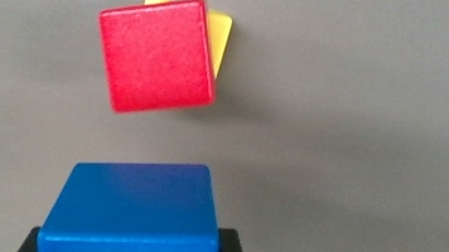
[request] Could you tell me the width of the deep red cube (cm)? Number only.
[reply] 5.0
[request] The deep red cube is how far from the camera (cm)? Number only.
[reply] 22.8
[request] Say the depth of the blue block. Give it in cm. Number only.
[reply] 13.2
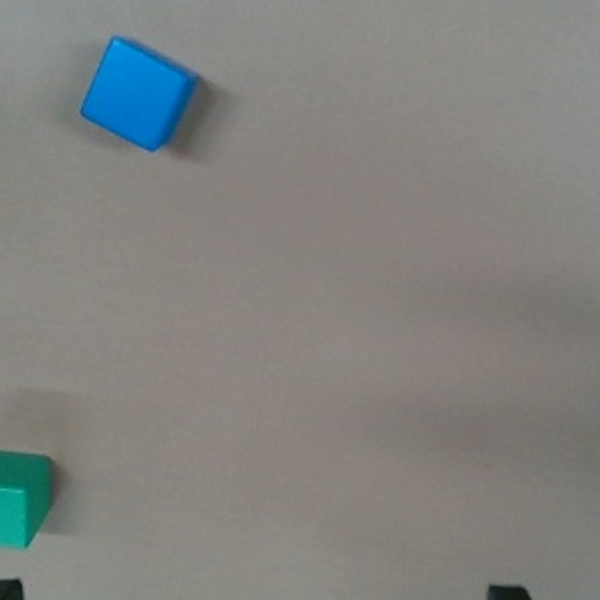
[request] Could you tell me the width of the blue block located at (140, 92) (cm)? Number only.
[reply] 5.4
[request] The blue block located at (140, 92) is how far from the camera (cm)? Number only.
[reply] 45.5
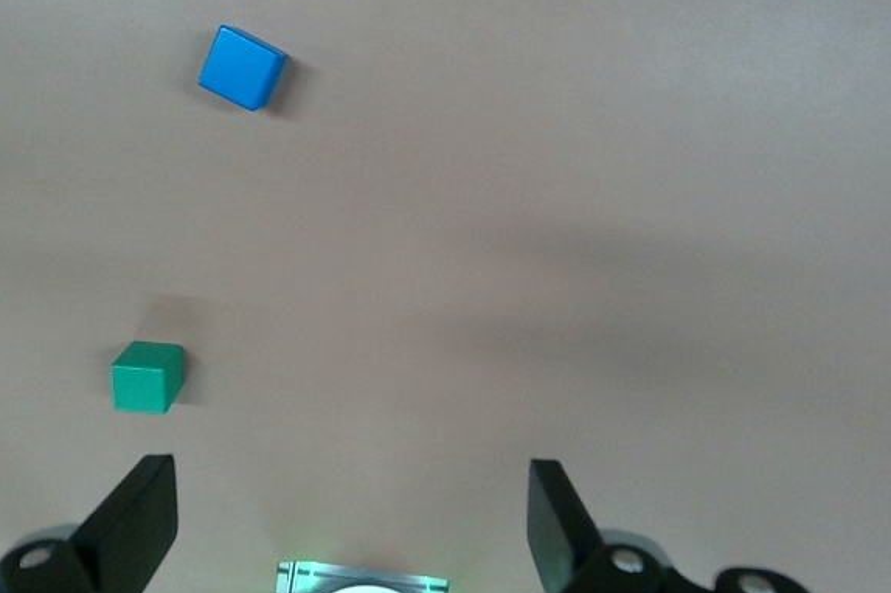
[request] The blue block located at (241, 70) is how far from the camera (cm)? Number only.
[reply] 46.7
